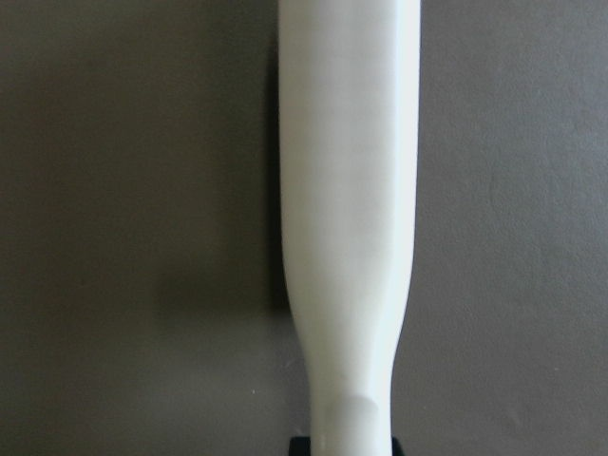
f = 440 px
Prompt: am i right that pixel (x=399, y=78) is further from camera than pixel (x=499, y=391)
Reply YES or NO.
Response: NO.

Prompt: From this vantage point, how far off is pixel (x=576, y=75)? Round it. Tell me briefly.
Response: The camera is 18 cm from pixel (x=576, y=75).

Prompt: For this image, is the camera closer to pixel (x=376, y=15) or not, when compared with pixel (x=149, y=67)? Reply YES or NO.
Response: YES.

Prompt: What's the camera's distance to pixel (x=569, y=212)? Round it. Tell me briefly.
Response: 18 cm, roughly.

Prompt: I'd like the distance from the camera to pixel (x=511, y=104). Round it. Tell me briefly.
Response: About 18 cm from the camera.

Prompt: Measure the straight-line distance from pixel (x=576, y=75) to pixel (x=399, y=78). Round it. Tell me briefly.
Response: Around 9 cm.

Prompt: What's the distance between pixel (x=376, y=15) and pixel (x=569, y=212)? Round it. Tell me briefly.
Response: It's about 12 cm.

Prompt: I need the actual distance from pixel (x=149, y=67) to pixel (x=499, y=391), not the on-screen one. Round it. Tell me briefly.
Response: That's roughly 20 cm.

